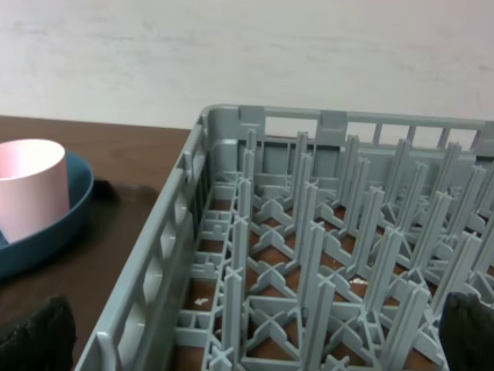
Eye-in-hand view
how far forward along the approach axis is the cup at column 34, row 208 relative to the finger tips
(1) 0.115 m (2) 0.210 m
(2)
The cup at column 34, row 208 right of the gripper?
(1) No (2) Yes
(1)
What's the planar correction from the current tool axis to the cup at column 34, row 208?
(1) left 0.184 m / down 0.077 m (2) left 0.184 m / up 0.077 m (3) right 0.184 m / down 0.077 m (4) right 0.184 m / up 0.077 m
(1)
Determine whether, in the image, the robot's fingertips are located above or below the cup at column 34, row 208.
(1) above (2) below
(2)
